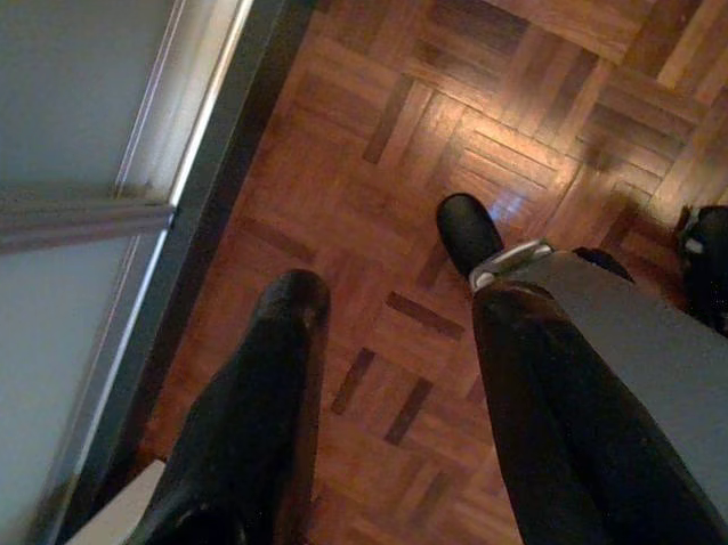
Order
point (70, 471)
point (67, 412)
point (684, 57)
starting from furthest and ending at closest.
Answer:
1. point (70, 471)
2. point (67, 412)
3. point (684, 57)

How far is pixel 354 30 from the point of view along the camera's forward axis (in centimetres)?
60.4

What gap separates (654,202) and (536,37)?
25.9cm

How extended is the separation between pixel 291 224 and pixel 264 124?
0.458 feet

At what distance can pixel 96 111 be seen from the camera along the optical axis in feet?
1.512

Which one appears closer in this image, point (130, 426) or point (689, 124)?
point (689, 124)

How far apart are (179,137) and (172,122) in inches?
0.76

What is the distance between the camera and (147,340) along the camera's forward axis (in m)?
0.630

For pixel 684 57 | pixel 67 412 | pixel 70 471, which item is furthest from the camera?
pixel 70 471

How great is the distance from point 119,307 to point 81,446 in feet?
0.761

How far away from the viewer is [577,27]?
0.568 meters

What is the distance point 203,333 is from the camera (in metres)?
0.717

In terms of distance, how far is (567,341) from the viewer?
0.235 feet

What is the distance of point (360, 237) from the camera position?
65.9cm

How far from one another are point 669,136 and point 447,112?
27.8 cm

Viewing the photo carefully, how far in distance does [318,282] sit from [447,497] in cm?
73.4

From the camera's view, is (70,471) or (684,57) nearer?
(684,57)

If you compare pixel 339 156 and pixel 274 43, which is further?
pixel 339 156

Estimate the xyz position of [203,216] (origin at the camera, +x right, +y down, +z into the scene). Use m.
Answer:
(-0.206, -0.073, 0.602)

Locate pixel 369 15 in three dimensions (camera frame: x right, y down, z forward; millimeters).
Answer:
(7, -331, 598)

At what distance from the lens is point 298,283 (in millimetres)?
83

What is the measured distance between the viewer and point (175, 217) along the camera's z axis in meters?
0.595

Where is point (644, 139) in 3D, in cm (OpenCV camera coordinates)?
(35.4, -16.8, 58.4)
